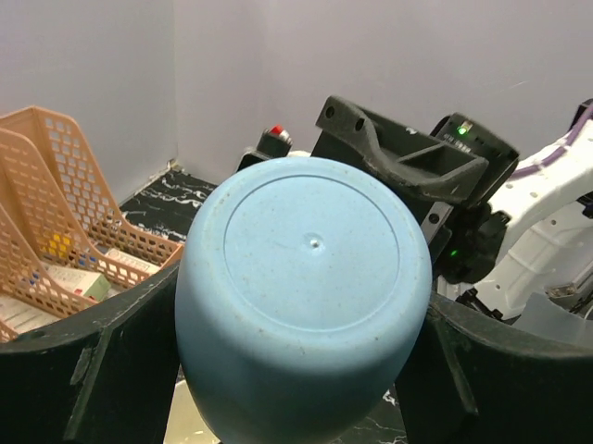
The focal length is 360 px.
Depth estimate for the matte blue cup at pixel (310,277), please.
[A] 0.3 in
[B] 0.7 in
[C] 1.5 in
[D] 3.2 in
[D]
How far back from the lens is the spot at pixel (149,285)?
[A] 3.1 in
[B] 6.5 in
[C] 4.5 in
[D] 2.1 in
[C]
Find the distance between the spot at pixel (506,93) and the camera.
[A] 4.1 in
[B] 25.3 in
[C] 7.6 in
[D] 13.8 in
[B]
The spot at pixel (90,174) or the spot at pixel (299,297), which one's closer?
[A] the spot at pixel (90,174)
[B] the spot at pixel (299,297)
[B]
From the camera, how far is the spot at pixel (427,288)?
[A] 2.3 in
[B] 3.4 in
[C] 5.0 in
[B]
